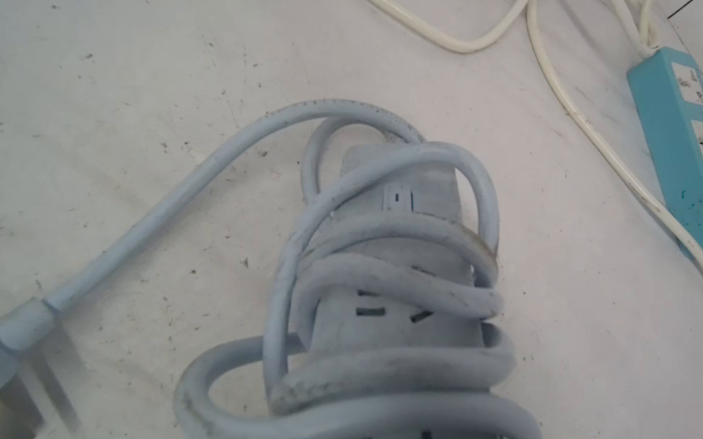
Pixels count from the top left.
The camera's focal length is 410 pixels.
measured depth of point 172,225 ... 0.18 m
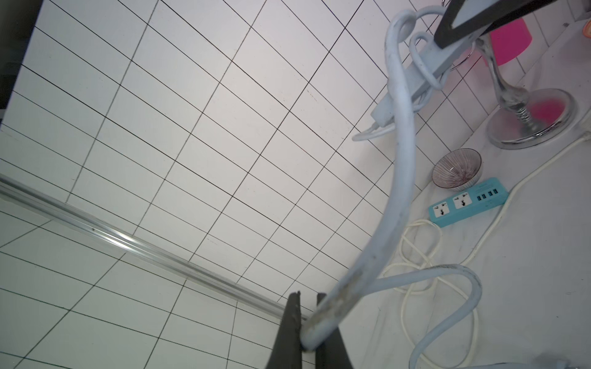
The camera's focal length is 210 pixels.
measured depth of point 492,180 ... 0.45 m
